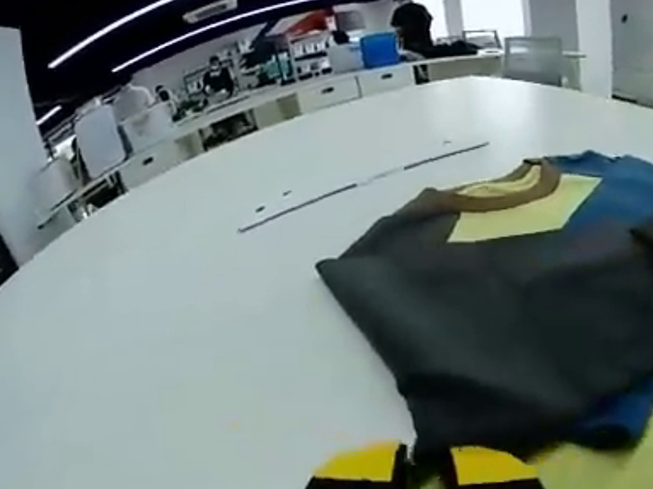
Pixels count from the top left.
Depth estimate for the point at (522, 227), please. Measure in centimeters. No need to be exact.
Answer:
Looks like 21cm.
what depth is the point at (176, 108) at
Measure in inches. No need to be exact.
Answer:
I'd say 185in.
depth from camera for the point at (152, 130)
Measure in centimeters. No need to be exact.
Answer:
Looks like 193cm.
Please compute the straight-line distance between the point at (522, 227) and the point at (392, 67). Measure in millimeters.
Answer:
2315mm or so.
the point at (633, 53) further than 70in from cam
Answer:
Yes.
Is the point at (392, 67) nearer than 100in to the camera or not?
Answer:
Yes.
